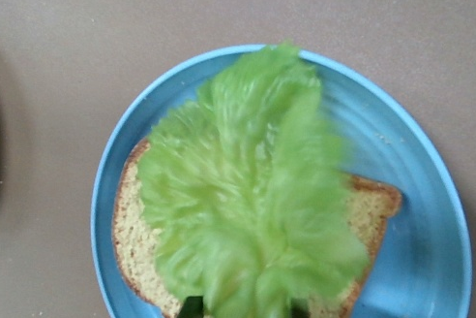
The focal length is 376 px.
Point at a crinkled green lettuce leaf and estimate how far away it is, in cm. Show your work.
Pixel: (249, 202)
Edge pixels: (154, 257), (346, 202)
Size in the image = sqrt((346 - 154)^2 + (257 - 202)^2) = 200 px
Actual size: about 8.6 cm
Distance = focal length * actual size / size in the image = 376 * 8.6 / 200 = 16.2 cm
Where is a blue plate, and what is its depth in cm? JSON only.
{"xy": [424, 242], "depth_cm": 16.3}
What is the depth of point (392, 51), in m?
0.171
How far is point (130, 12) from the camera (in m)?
0.222
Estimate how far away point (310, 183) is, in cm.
14.6
